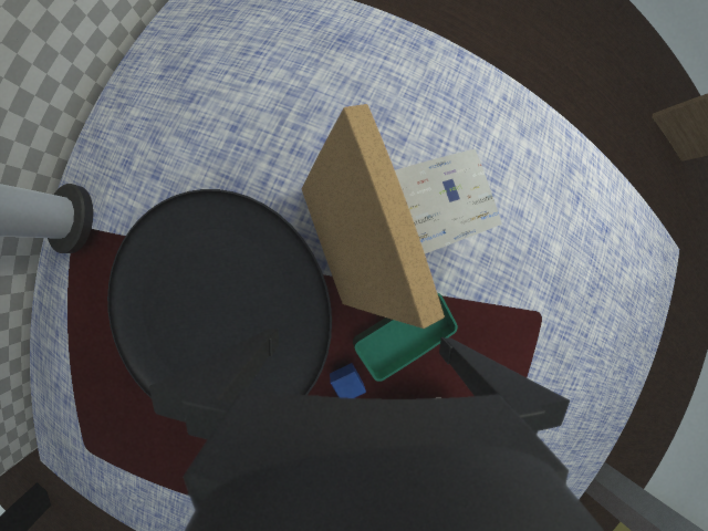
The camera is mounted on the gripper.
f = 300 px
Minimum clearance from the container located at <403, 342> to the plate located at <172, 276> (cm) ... 2.5
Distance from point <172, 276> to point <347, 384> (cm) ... 21.8
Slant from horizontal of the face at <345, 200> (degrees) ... 78
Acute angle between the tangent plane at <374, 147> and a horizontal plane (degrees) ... 12
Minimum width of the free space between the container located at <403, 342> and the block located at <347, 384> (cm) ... 1.2
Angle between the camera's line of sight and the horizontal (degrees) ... 84
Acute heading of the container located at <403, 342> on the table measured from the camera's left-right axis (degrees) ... 31
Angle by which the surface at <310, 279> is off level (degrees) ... 26
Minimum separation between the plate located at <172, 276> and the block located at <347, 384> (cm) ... 1.3
